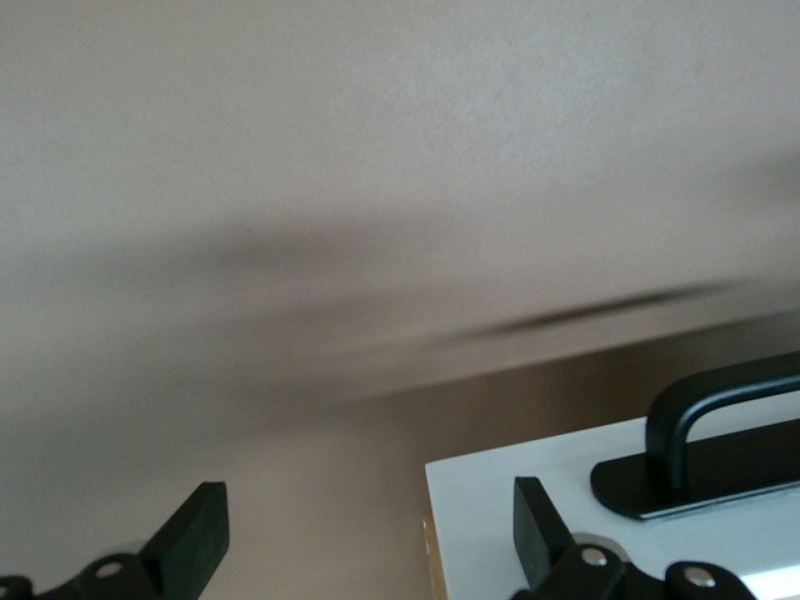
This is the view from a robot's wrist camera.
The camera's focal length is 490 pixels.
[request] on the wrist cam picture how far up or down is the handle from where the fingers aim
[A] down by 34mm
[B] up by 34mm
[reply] B
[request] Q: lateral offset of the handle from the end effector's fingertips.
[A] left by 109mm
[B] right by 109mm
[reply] B
